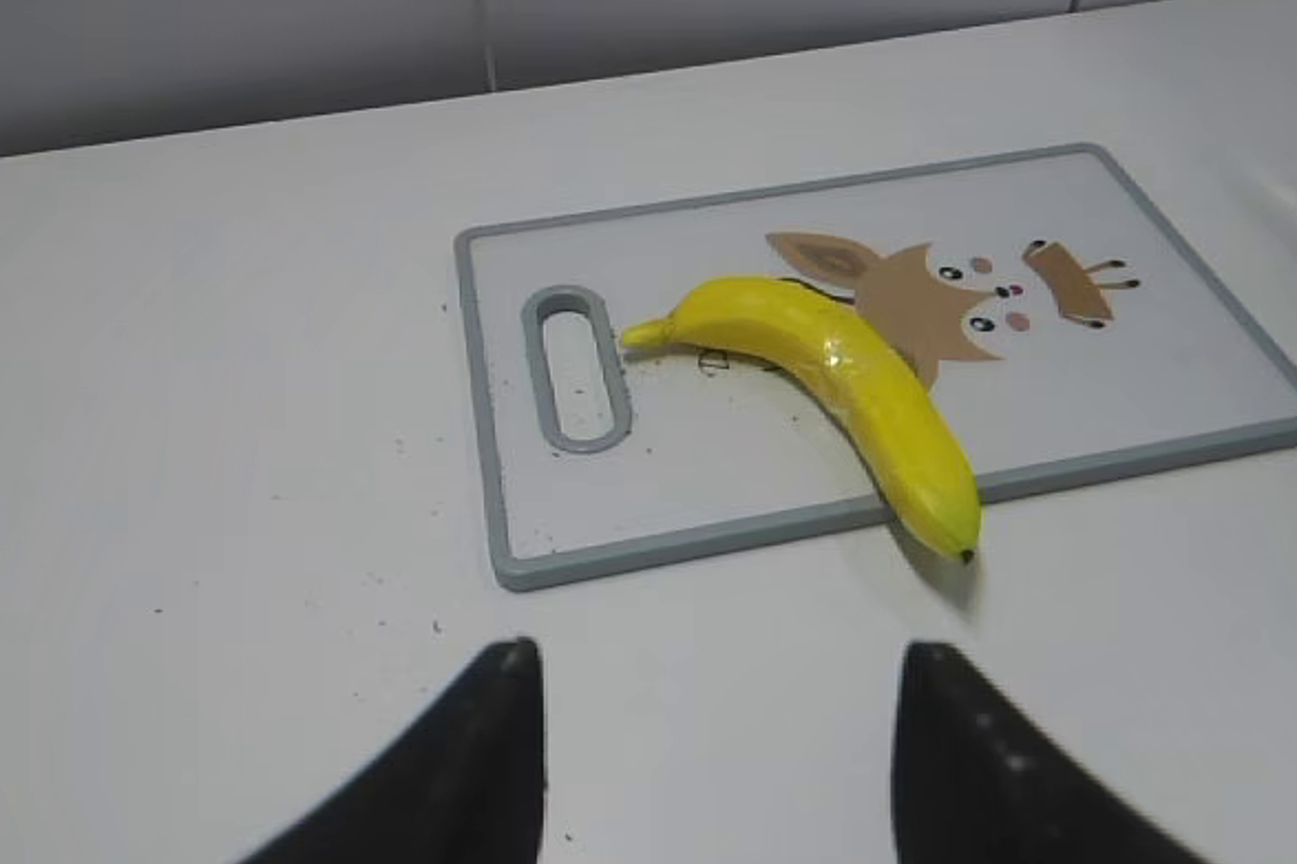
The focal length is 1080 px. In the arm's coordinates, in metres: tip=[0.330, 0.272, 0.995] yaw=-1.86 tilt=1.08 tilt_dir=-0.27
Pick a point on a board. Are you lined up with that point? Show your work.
Board: pixel (1180, 367)
Spot straight below the gripper: below the image
Offset right in the image ≈ 0.213 m
Offset up in the image ≈ 0.302 m
Image right, in the arm's axes = (cos(yaw), sin(yaw)) = (cos(-1.86), sin(-1.86)) = (-0.285, -0.958)
Image up, in the arm's axes = (-sin(yaw), cos(yaw)) = (0.958, -0.285)
Move = offset right × image right + offset up × image up = 0.213 × (-0.285, -0.958) + 0.302 × (0.958, -0.285) = (0.229, -0.290) m
New position = tip + move = (0.330, 0.272) + (0.229, -0.290) = (0.559, -0.018) m
Distance to move = √(0.229² + (-0.290)²) = 0.370 m
Lined up (within 0.02 m)? 0.370 ≥ 0.02, so no
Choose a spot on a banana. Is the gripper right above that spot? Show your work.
Banana: pixel (860, 390)
Spot straight below the gripper: below the image
Offset right in the image ≈ 0.059 m
Offset up in the image ≈ 0.255 m
Image right, in the arm's axes = (cos(yaw), sin(yaw)) = (cos(-1.86), sin(-1.86)) = (-0.285, -0.958)
Image up, in the arm's axes = (-sin(yaw), cos(yaw)) = (0.958, -0.285)
Move = offset right × image right + offset up × image up = 0.059 × (-0.285, -0.958) + 0.255 × (0.958, -0.285) = (0.227, -0.129) m
New position = tip + move = (0.330, 0.272) + (0.227, -0.129) = (0.557, 0.143) m
Distance to move = √(0.227² + (-0.129)²) = 0.261 m
Lined up (within 0.02 m)? 0.261 ≥ 0.02, so no
